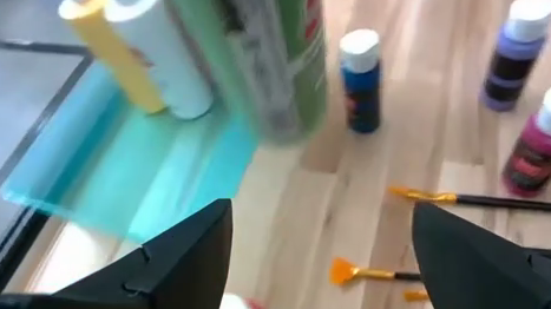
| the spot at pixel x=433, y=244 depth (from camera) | 9.1cm |
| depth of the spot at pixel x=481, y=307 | 7.3cm |
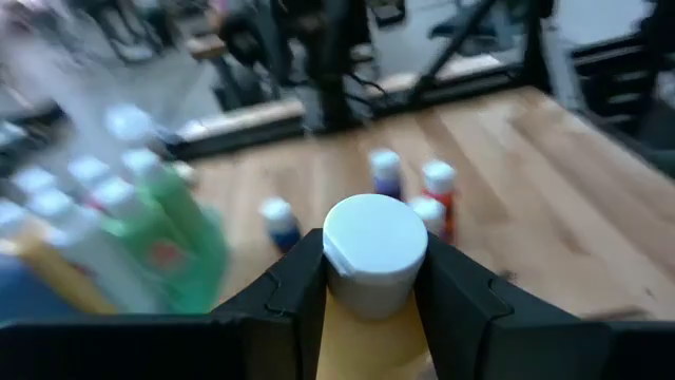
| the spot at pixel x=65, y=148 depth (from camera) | 313.1cm |
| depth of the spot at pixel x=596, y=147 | 45.7cm |
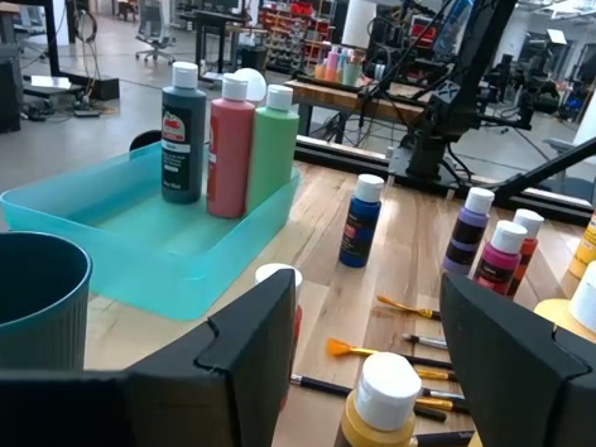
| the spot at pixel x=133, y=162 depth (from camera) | 51.3cm |
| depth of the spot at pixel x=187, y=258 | 31.4cm |
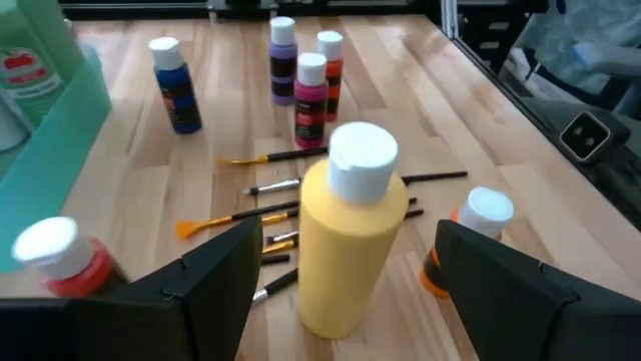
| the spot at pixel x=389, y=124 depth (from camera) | 40.6cm |
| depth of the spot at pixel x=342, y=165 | 12.3cm |
